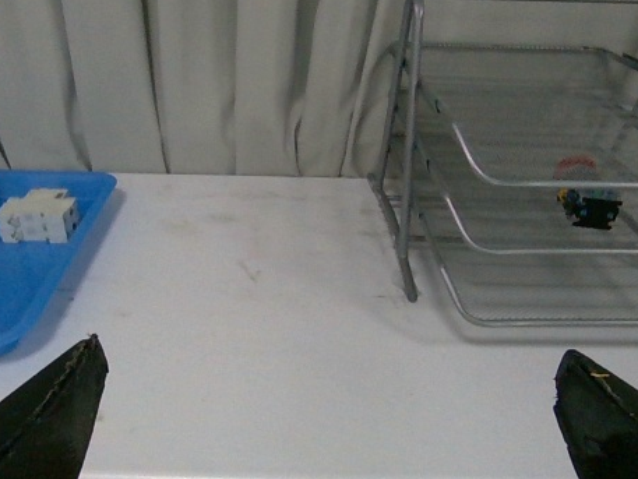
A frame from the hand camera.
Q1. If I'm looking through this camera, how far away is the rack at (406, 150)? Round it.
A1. 22 in.

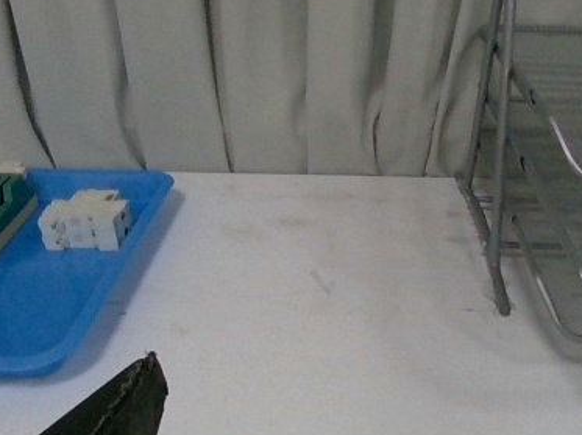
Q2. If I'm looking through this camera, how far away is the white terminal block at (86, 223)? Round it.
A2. 24 in.

